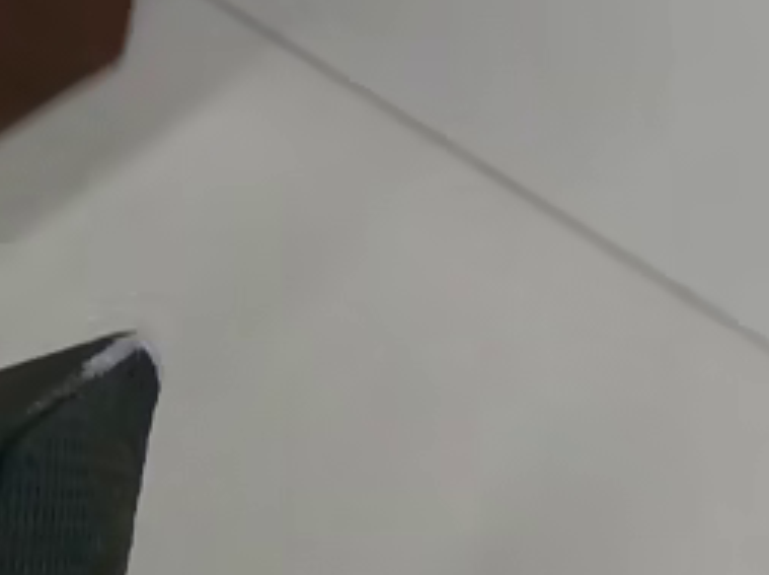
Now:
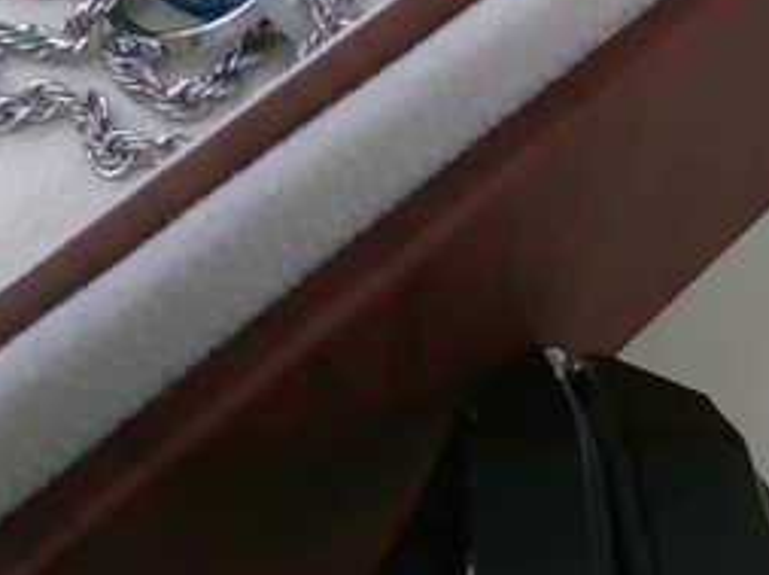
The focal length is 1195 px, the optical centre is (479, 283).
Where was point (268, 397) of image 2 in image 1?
out of view
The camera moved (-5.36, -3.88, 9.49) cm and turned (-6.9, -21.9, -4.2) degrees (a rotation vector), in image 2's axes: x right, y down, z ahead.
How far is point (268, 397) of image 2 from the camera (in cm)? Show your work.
Same point in image 1: out of view, so can't triangulate
Depth by eye ~ 7.1 cm
